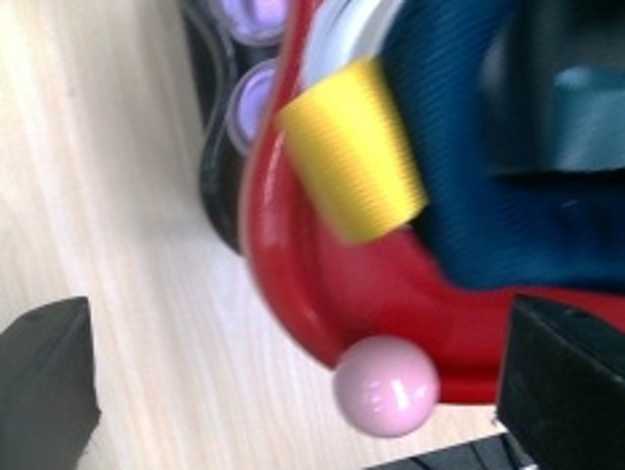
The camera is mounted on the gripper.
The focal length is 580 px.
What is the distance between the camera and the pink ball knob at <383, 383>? It's roughly 16.7cm from the lens.
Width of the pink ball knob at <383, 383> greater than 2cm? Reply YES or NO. YES.
